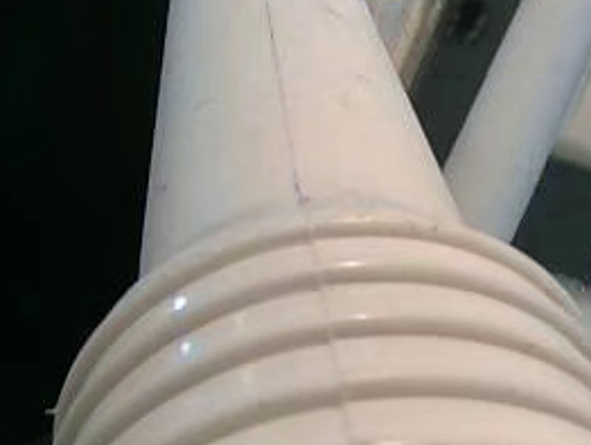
The photo places pixel [186, 168] at a depth of eighty-six millimetres.
The depth at pixel [450, 432] is fifty-four millimetres.
Measured from the camera, pixel [170, 353] is sixty-one millimetres away.
Of pixel [312, 143] and pixel [316, 299], the one nearer the lens is pixel [316, 299].
Relative to the camera, pixel [319, 263] sits at a depth of sixty-two millimetres.
